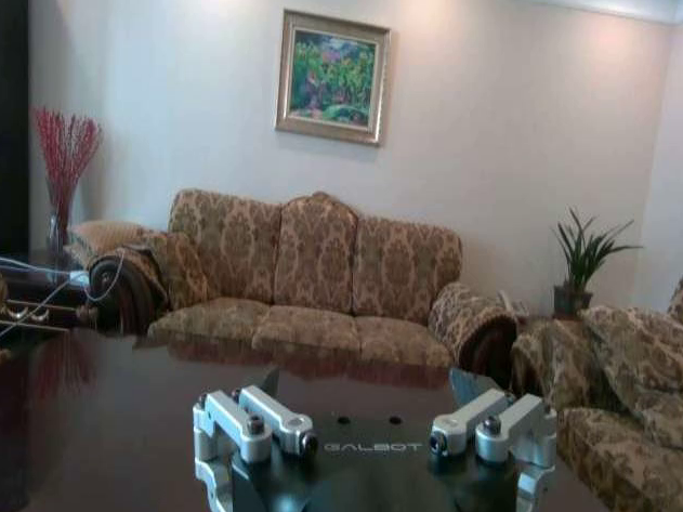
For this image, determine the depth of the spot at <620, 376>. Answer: approximately 4.8 feet
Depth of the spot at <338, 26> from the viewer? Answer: approximately 8.6 feet
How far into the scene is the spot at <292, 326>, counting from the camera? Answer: approximately 6.3 feet
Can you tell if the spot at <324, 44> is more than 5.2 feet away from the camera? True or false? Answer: true
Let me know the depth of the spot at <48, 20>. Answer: approximately 8.4 feet
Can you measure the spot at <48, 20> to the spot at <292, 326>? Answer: approximately 8.2 feet
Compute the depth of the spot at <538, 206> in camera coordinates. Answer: approximately 9.2 feet
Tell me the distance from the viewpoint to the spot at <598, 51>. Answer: approximately 9.0 feet
